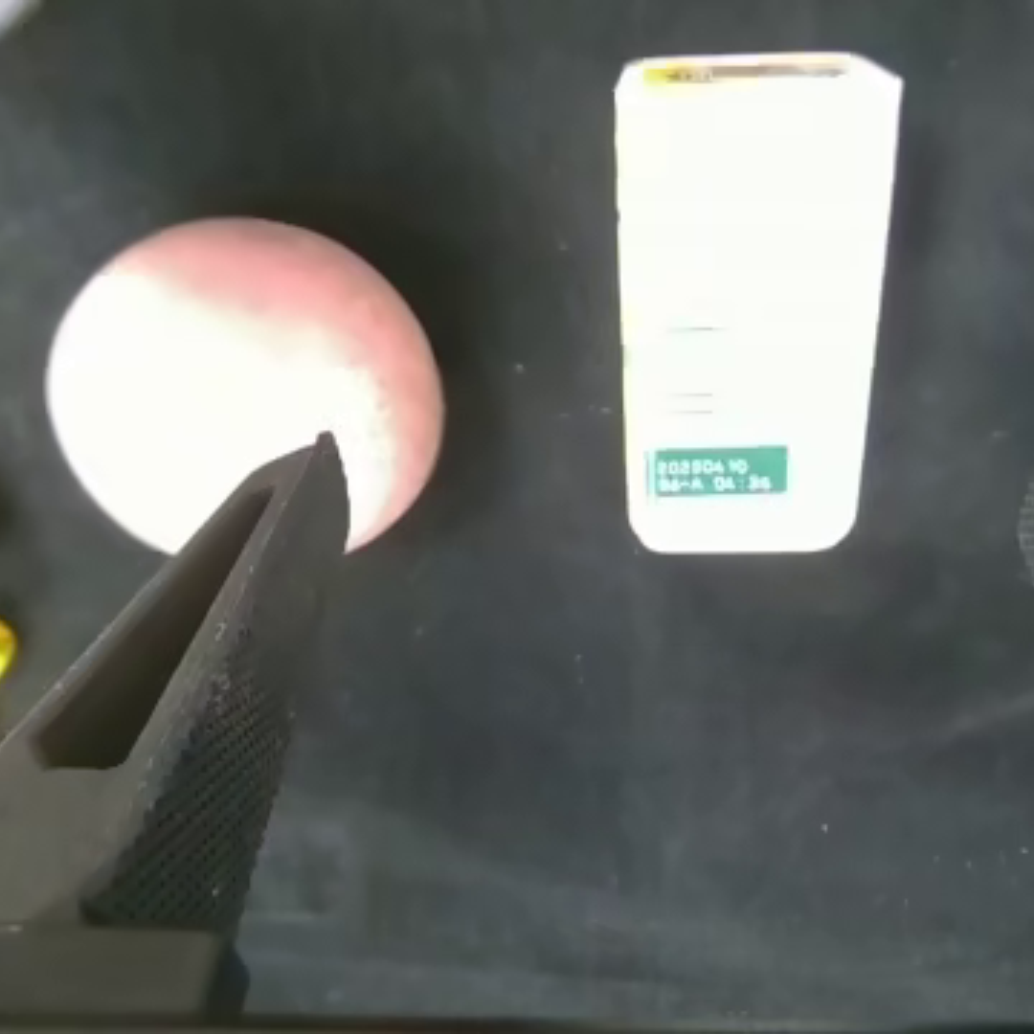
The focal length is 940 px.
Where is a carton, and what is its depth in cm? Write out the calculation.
Pixel: (753, 259)
Edge pixels: (621, 303), (880, 303)
Span in pixels = 880 - 621 = 259 px
True span ≈ 4.0 cm
Depth = focal length · true span / span in pixels = 940 · 4.0 / 259 = 14.5 cm
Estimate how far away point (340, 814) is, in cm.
26.1
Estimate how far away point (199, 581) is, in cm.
10.0
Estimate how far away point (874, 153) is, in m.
0.132
